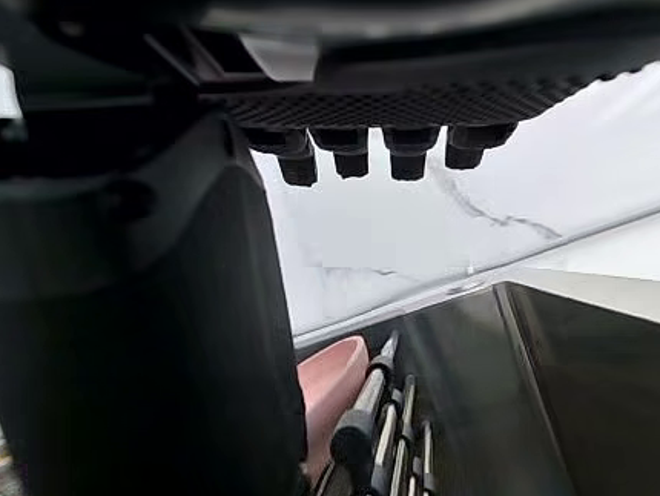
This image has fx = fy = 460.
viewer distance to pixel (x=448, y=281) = 0.46 metres
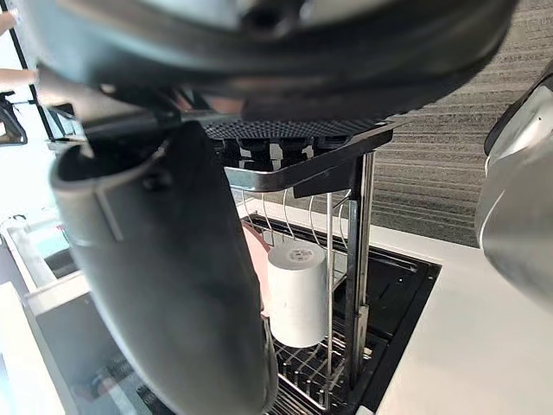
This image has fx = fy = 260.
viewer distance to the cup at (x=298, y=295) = 0.30 metres
